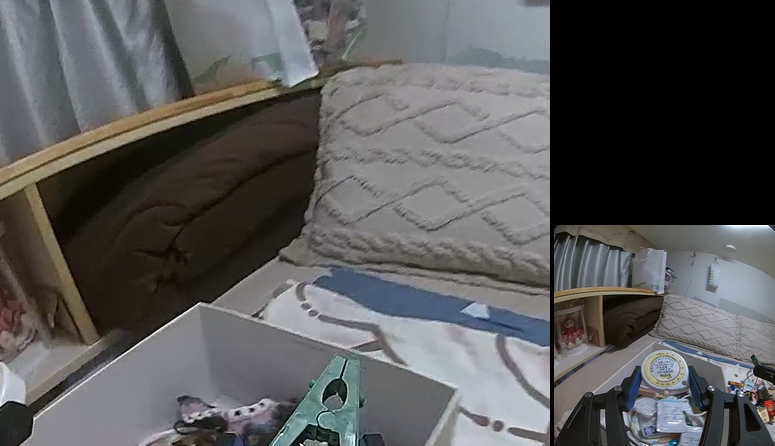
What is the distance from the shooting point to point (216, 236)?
0.665 metres

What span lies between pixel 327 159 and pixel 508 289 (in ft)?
1.231

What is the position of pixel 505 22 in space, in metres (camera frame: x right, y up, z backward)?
(0.560, 0.551, -0.967)

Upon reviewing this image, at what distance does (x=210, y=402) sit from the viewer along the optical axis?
1.458 feet

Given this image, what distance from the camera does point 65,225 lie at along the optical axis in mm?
722

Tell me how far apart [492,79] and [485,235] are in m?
0.282

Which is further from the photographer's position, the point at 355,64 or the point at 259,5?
the point at 355,64

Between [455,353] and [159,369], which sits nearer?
[159,369]

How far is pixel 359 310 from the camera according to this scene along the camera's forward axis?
1.789 ft

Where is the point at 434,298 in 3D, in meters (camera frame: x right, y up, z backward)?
(0.206, -0.093, -0.554)

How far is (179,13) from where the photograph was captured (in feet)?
2.911

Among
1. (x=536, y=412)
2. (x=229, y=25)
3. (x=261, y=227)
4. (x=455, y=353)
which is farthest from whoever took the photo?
(x=229, y=25)

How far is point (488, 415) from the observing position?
36.8 centimetres

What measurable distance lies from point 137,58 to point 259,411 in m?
0.860

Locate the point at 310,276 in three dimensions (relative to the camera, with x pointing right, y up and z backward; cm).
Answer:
(5.7, -8.6, -71.4)

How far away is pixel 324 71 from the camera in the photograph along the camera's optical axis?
35.75 inches

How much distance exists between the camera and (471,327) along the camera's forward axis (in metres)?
0.479

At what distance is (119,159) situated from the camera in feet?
2.787

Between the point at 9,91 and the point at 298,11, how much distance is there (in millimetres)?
591

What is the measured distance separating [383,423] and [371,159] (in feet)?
1.624

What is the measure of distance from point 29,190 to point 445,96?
63.7 cm

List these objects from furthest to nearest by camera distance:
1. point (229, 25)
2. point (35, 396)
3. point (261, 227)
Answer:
point (229, 25) > point (261, 227) > point (35, 396)

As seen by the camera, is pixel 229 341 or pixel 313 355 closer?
pixel 313 355
